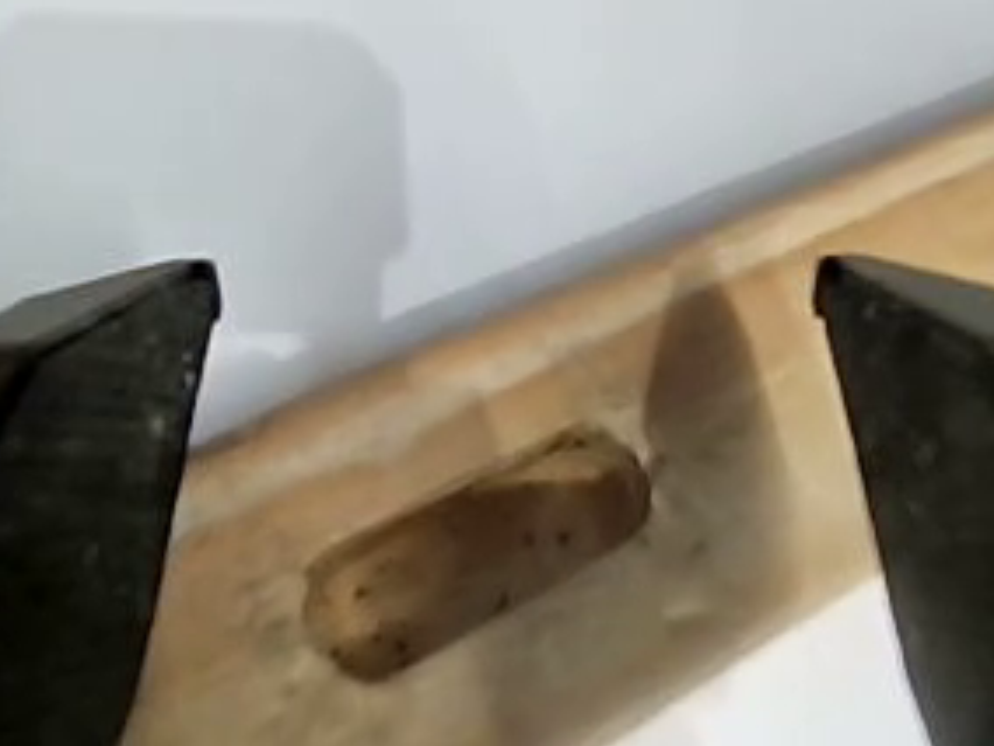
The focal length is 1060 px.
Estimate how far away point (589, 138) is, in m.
0.140
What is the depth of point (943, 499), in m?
0.078
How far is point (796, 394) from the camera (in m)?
0.115
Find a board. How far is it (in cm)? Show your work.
Position in the image: (624, 453)
Opposite edges: (508, 317), (722, 666)
Size in pixels = √((722 − 508)² + (666 − 317)²) = 409 px
Real size ≈ 4.1 cm
Depth = focal length × real size ÷ size in pixels = 1060 × 4.1 ÷ 409 = 10.6 cm
